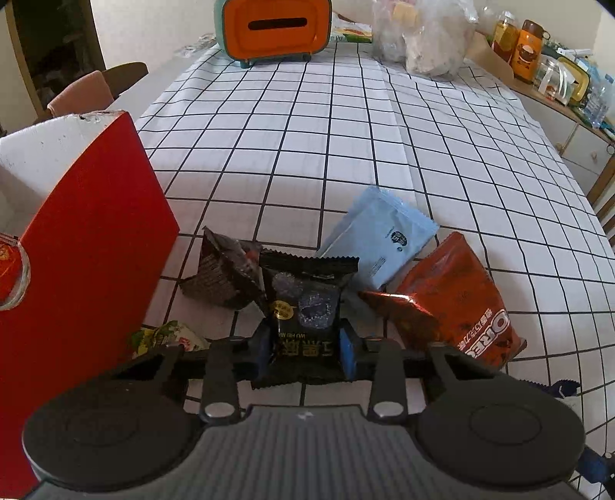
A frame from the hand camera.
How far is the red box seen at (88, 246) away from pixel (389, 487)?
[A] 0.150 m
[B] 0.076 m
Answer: [A]
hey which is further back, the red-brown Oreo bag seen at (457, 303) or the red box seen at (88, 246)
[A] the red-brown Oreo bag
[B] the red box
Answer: [A]
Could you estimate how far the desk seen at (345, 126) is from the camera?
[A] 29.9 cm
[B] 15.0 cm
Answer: [A]
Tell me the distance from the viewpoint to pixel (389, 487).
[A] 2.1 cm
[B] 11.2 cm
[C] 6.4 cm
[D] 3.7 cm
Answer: [D]
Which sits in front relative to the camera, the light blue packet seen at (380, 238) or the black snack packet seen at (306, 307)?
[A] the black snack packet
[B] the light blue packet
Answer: [A]
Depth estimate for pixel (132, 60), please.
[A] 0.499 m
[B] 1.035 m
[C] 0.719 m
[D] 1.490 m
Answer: [C]
